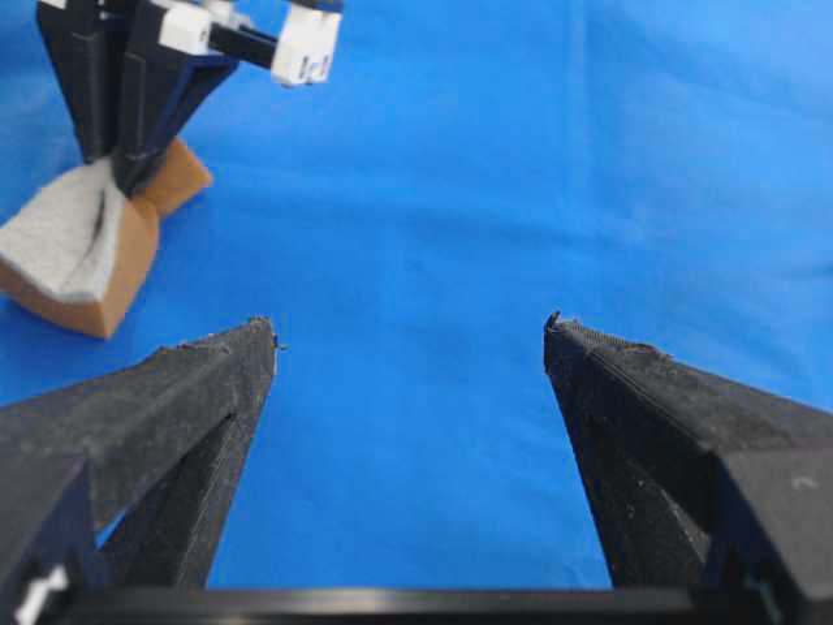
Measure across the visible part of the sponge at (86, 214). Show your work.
Real size ≈ 5.1 cm
Edge pixels: (45, 187), (152, 257)
Size in the image = sqrt((152 - 45)^2 + (257 - 187)^2) = 128 px
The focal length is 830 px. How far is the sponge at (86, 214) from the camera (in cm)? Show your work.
Distance = focal length * real size / size in the image = 830 * 5.1 / 128 = 33.1 cm
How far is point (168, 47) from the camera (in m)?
0.29
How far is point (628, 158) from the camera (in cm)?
44.6
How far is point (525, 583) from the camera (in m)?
0.32
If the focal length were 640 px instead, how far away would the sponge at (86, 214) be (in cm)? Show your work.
Distance = focal length * real size / size in the image = 640 * 5.1 / 128 = 25.5 cm
